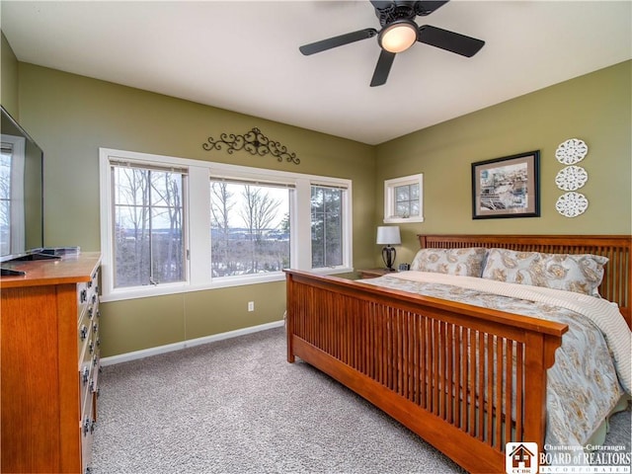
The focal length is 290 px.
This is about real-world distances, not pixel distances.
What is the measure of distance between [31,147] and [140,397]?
1902 mm

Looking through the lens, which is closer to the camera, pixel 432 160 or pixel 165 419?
pixel 165 419

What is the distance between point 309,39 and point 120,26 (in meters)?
1.33

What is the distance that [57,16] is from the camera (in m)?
1.91

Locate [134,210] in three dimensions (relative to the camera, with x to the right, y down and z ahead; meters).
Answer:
(-1.87, -0.27, 2.95)

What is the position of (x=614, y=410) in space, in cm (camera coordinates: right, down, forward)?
(198, 115, 189)

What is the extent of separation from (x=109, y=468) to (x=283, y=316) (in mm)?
2473

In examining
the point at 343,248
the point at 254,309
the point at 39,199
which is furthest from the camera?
the point at 343,248

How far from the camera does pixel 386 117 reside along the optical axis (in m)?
3.67

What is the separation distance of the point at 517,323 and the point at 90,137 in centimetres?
355

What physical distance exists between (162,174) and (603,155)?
4.30 metres

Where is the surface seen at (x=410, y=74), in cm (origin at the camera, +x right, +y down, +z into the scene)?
(88, -151, 266)

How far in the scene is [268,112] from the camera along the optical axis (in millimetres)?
3484

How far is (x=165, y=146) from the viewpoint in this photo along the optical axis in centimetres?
304

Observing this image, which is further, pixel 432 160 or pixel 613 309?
pixel 432 160

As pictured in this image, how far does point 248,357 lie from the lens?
9.46 feet

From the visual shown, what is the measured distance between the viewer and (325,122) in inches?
152

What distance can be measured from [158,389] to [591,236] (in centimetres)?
402

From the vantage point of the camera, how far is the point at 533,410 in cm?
116

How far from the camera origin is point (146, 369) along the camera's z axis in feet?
8.66

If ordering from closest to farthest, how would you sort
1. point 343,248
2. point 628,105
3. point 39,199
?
point 39,199 < point 628,105 < point 343,248

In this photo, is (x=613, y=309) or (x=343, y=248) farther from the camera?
(x=343, y=248)

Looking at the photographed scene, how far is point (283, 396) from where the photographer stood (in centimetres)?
221
